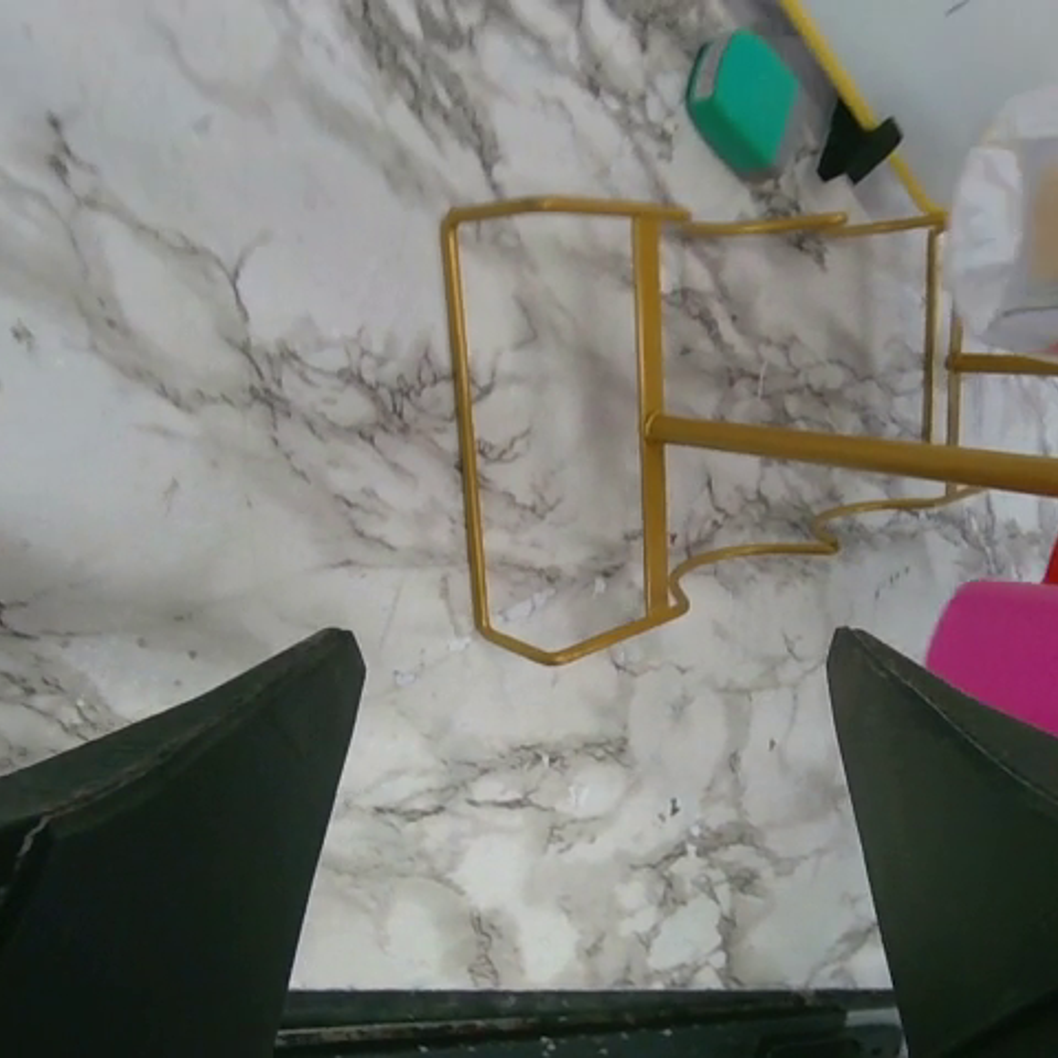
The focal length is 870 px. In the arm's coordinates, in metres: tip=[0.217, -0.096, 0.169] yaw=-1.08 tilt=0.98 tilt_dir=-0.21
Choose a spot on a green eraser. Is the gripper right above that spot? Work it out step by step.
Green eraser: at (741, 93)
Where the gripper would land: (248, 531)
Offset right in the picture ≈ 0.205 m
Offset up in the picture ≈ 0.163 m
Picture right, in the arm's axes = (cos(yaw), sin(yaw)) = (cos(-1.08), sin(-1.08)) = (0.471, -0.882)
Picture up, in the arm's axes = (-sin(yaw), cos(yaw)) = (0.882, 0.471)
Move = offset right × picture right + offset up × picture up = 0.205 × (0.471, -0.882) + 0.163 × (0.882, 0.471) = (0.240, -0.104) m
Target = tip + move = (0.217, -0.096) + (0.240, -0.104) = (0.457, -0.200) m
Length of the move = √(0.240² + (-0.104)²) = 0.262 m
Lined up (within 0.02 m)? 0.262 ≥ 0.02, so no
